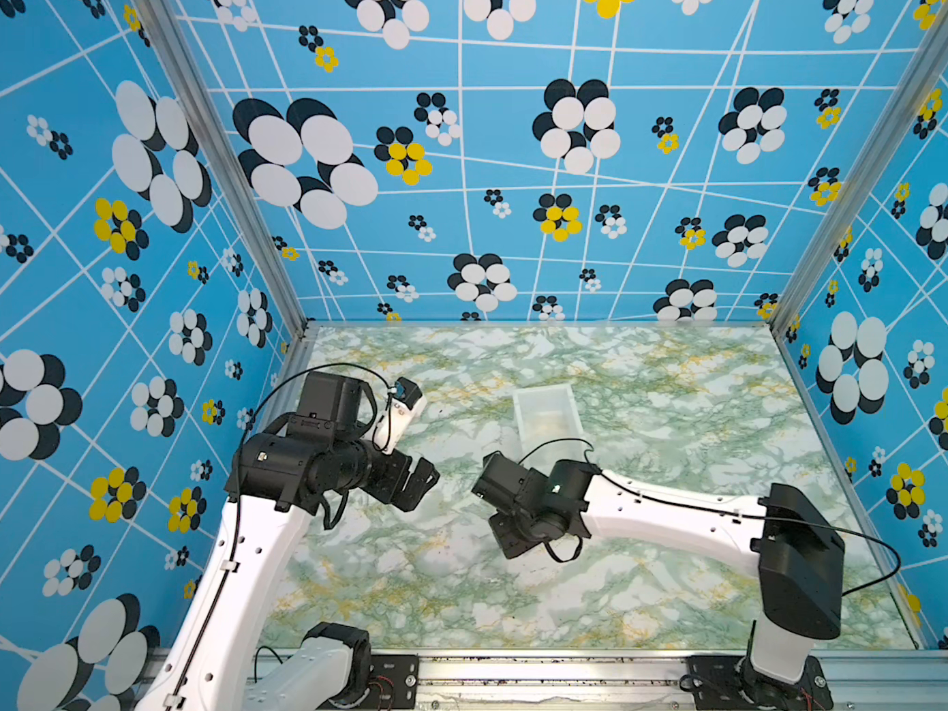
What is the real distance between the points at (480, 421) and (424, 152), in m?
0.54
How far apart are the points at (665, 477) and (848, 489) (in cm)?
37.5
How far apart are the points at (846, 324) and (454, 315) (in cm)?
85.2
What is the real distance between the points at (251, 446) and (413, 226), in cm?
71.2
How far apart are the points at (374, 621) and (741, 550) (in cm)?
60.5
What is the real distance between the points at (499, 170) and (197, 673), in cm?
87.7
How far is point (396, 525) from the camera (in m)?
0.91
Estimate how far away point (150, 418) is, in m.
0.77
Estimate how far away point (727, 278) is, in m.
1.16
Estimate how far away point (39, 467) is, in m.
0.59
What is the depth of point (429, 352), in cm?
117.5
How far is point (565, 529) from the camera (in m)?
0.57
